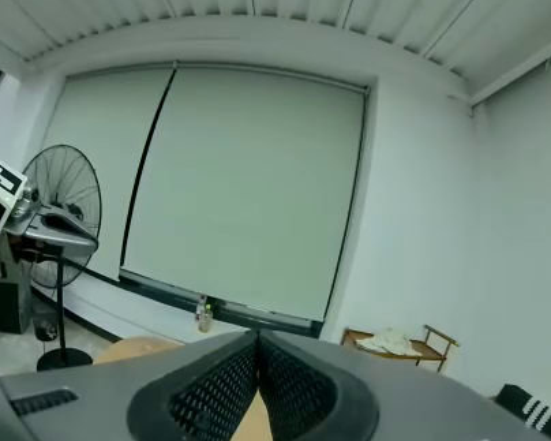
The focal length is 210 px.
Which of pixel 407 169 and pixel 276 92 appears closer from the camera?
pixel 407 169

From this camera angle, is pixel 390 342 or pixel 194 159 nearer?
pixel 390 342

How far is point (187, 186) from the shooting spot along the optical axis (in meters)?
1.52

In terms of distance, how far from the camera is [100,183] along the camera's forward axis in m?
1.51

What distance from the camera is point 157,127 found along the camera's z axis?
154.9 centimetres

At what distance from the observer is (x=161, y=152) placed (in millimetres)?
1537

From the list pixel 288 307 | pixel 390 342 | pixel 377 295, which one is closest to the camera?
pixel 390 342

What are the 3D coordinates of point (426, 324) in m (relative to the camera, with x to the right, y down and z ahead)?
(1.151, 0.763, 1.269)

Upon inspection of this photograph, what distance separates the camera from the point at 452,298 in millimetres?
1278

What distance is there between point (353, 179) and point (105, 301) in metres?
2.30

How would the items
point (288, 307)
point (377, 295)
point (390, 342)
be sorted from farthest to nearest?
point (288, 307) → point (377, 295) → point (390, 342)

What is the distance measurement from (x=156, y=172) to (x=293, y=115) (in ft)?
3.96

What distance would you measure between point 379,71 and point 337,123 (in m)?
0.56

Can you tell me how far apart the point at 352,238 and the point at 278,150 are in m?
0.84

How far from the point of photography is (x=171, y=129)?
5.081 ft

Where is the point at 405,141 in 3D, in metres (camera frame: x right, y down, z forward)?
(0.955, -0.586, 1.348)

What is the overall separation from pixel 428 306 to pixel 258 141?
1.80 metres

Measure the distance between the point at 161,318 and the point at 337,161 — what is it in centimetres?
184.4

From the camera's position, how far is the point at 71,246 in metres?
0.20

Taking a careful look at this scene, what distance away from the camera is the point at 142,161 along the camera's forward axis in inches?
60.67

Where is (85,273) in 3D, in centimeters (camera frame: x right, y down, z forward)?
(-192.0, 51.7, 157.3)

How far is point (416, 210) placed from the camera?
1317 millimetres
